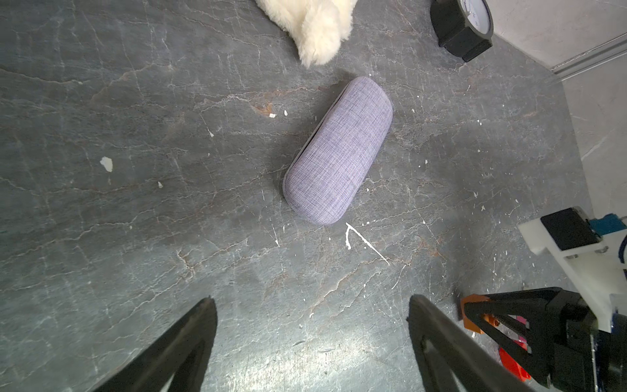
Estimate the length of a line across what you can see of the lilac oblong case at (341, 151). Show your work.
Actual span ≈ 6.1 cm
Edges: (313, 132), (368, 170)
Apparent span = √((368 − 313)² + (170 − 132)²) = 67 px
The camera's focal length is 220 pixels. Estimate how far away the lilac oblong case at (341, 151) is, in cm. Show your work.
Depth = focal length × actual span / apparent span = 220 × 6.1 / 67 = 20.0 cm
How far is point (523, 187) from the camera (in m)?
0.407
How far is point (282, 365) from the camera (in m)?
0.179
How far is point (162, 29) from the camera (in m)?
0.180
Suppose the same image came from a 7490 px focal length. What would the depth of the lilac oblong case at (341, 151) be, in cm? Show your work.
Depth = focal length × actual span / apparent span = 7490 × 6.1 / 67 = 681.9 cm
